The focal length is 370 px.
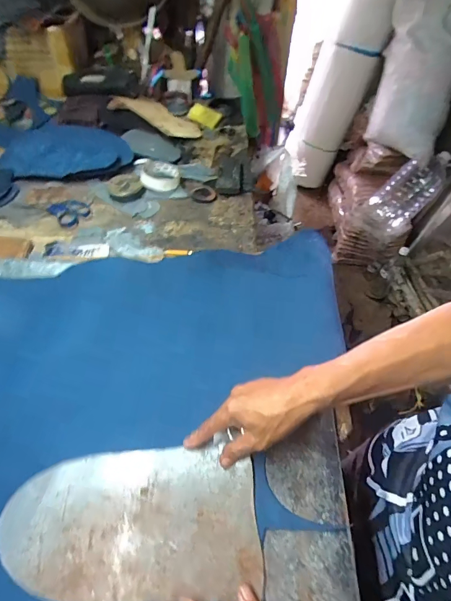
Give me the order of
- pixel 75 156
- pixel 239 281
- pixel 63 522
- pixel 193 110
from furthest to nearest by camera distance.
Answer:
pixel 193 110 → pixel 75 156 → pixel 239 281 → pixel 63 522

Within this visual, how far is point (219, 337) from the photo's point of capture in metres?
0.561

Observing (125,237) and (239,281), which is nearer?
(239,281)

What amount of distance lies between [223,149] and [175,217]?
0.333m

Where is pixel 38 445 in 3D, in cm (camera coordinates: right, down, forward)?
(-24.7, 19.1, 49.2)

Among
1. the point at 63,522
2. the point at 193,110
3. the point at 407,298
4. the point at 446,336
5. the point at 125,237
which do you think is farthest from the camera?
the point at 407,298

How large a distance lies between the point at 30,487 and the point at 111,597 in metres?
0.156

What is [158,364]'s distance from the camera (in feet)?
1.797

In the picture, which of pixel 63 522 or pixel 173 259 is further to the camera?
pixel 173 259

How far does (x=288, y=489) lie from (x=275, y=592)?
9.6 centimetres

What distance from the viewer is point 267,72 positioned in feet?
3.818

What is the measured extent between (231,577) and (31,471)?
278mm

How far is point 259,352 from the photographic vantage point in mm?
556

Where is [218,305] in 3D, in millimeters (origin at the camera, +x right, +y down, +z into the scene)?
(-10, 8, 577)

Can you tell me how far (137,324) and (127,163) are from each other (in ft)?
1.759

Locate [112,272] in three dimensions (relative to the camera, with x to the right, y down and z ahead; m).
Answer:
(-0.178, -0.043, 0.586)

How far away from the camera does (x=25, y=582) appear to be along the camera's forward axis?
1.223ft

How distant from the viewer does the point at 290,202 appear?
1.170 metres

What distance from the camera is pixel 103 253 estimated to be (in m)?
0.709

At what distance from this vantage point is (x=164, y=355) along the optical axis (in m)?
0.551

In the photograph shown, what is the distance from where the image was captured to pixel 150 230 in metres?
0.737

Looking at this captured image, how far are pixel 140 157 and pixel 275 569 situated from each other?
2.841ft

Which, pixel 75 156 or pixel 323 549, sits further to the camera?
pixel 75 156
